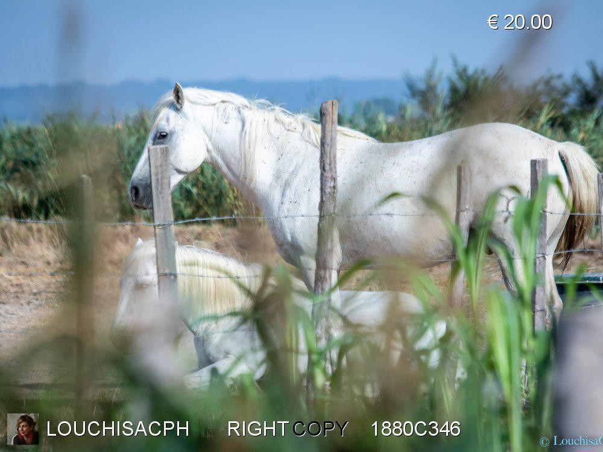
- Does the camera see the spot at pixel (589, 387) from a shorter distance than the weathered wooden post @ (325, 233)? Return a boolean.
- True
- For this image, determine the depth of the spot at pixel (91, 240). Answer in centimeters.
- Depth: 228.4 cm.
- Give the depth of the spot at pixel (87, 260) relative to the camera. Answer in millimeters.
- Somewhere near 2274 mm.
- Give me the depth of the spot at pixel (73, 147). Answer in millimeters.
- Close to 2271 mm.
